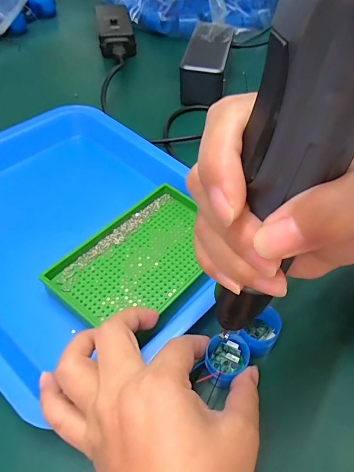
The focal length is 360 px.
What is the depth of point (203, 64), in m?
0.451
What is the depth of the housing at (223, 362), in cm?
25.2
